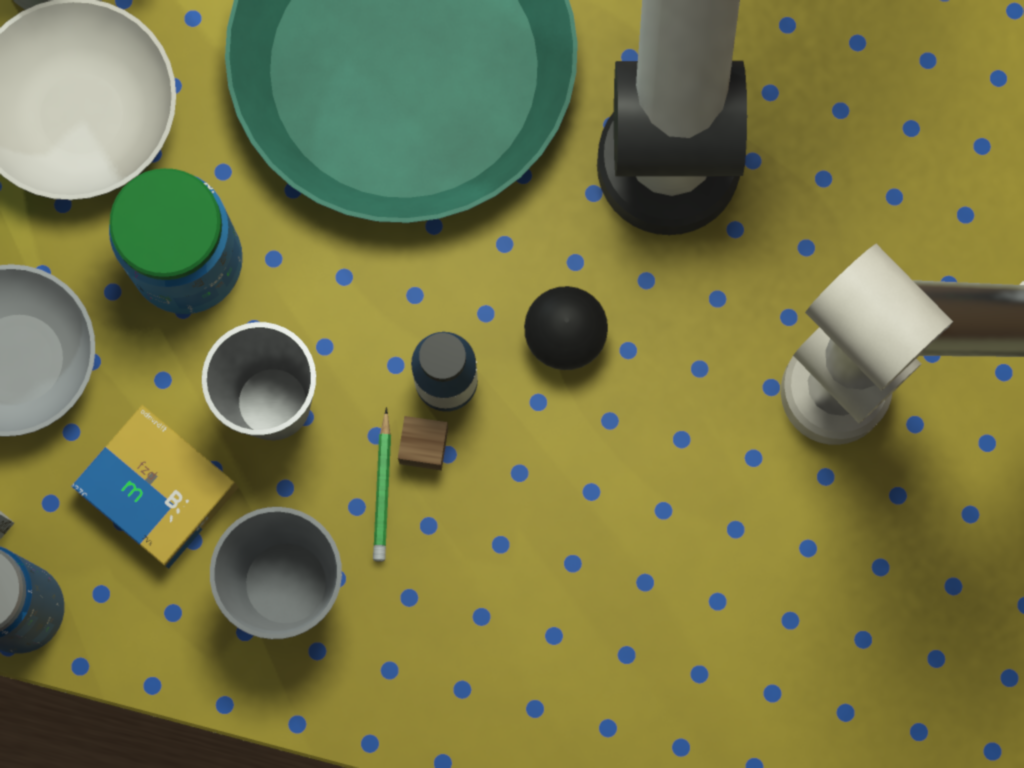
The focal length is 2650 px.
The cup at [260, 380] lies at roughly 1.81 m from the camera.
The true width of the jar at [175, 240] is 0.08 m.
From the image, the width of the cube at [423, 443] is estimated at 0.03 m.
